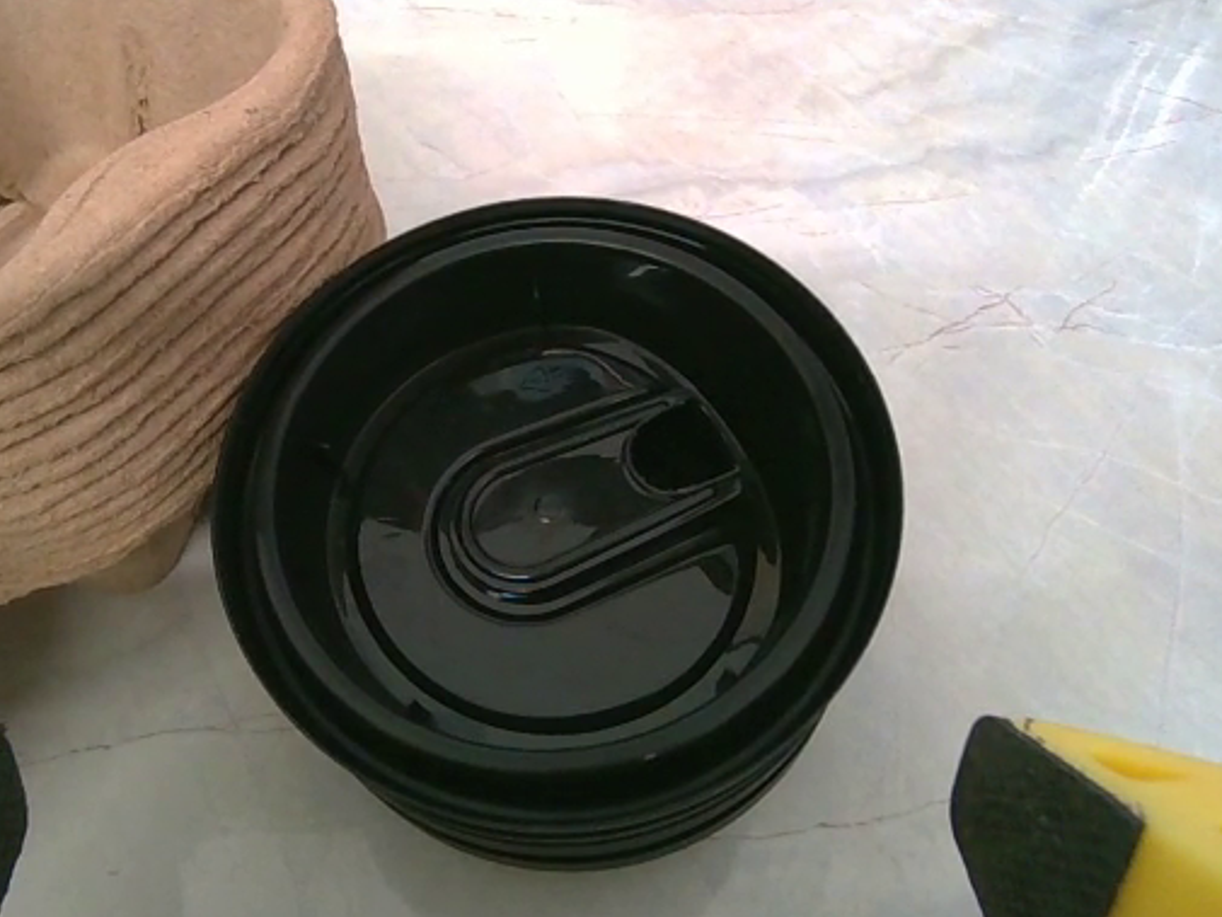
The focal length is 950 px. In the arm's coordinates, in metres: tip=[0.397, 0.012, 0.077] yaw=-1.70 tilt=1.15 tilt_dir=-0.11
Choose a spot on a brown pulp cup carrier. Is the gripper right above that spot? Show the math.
Brown pulp cup carrier: pixel (35, 146)
Going straight down, the gripper lands at: (500, 852)
Error right in the picture ≈ -0.087 m
Error up in the picture ≈ 0.125 m
Picture right, in the arm's axes = (cos(yaw), sin(yaw)) = (cos(-1.70), sin(-1.70)) = (-0.129, -0.992)
Picture up, in the arm's axes = (-sin(yaw), cos(yaw)) = (0.992, -0.129)
Move = error right × picture right + error up × picture up = -0.087 × (-0.129, -0.992) + 0.125 × (0.992, -0.129) = (0.135, 0.070) m
New position = tip + move = (0.397, 0.012) + (0.135, 0.070) = (0.532, 0.082) m
Distance to move = √(0.135² + 0.070²) = 0.152 m
Lined up (within 0.02 m)? 0.152 ≥ 0.02, so no
